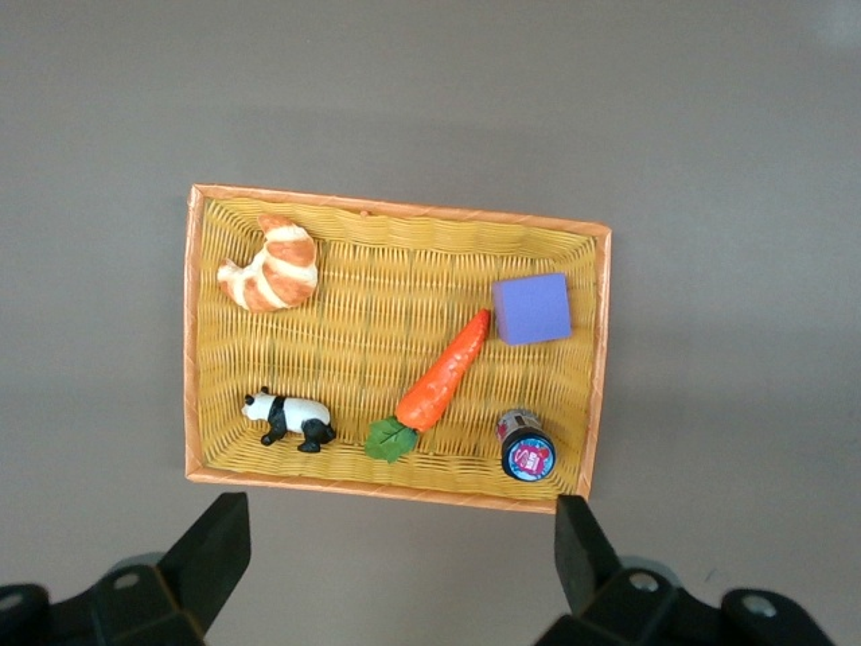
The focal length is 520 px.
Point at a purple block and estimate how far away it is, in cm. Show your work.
Position in the image: (533, 312)
Endpoints: (495, 315), (568, 304)
Apparent size = √((568 - 495)² + (315 - 304)²) = 74 px
Physical size ≈ 6.9 cm
Depth = focal length × physical size / apparent size = 520 × 6.9 / 74 = 48.5 cm
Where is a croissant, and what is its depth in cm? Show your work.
Position in the image: (279, 279)
Endpoints: (242, 307), (304, 232)
Apparent size = √((304 - 242)² + (307 - 232)²) = 97 px
Physical size ≈ 9.6 cm
Depth = focal length × physical size / apparent size = 520 × 9.6 / 97 = 51.5 cm
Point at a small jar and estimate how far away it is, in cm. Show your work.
Position in the image: (528, 447)
Endpoints: (502, 448), (551, 441)
Apparent size = √((551 - 502)² + (448 - 441)²) = 49 px
Physical size ≈ 4.5 cm
Depth = focal length × physical size / apparent size = 520 × 4.5 / 49 = 47.8 cm
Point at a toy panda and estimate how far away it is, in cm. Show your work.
Position in the image: (297, 416)
Endpoints: (243, 409), (334, 436)
Apparent size = √((334 - 243)² + (436 - 409)²) = 95 px
Physical size ≈ 9.7 cm
Depth = focal length × physical size / apparent size = 520 × 9.7 / 95 = 53.1 cm
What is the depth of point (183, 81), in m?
0.53
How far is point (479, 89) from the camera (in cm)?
53.2
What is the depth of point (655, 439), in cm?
57.0
